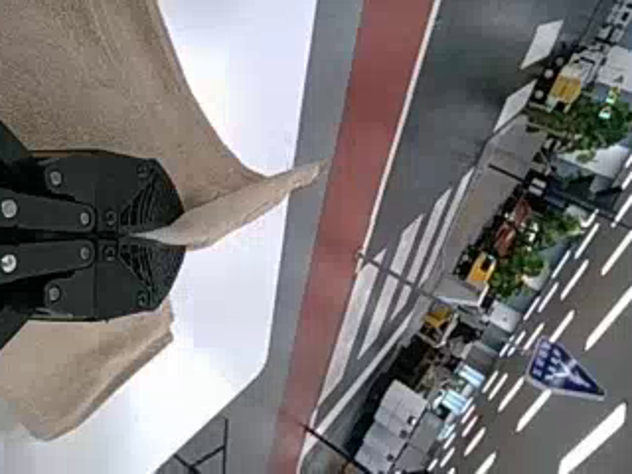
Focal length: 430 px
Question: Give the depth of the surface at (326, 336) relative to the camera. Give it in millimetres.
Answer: 4210 mm

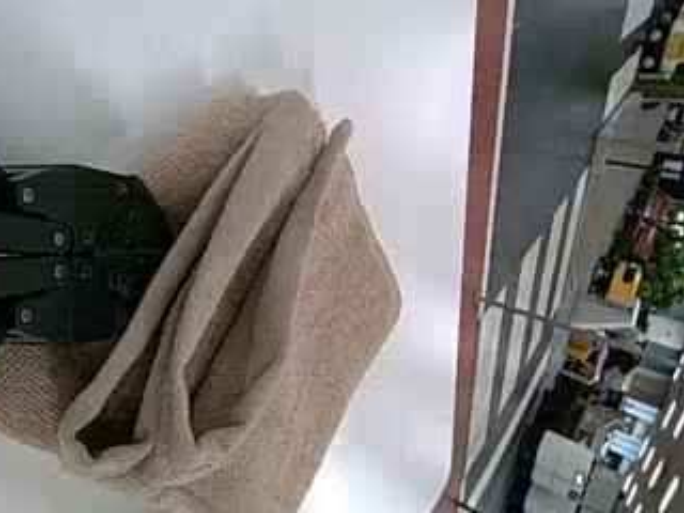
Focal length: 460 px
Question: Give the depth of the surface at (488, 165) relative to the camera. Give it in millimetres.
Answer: 2990 mm

